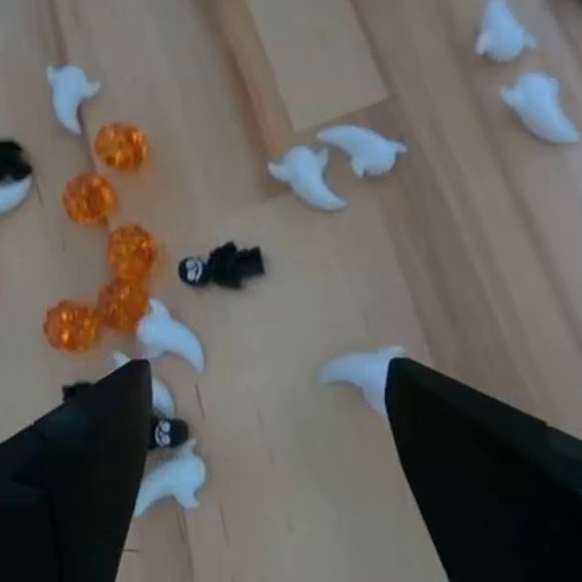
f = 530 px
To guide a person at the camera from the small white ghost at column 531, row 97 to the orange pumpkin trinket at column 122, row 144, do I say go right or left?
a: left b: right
a
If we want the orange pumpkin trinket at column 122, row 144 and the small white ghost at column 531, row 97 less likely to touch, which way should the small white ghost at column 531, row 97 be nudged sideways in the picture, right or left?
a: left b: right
b
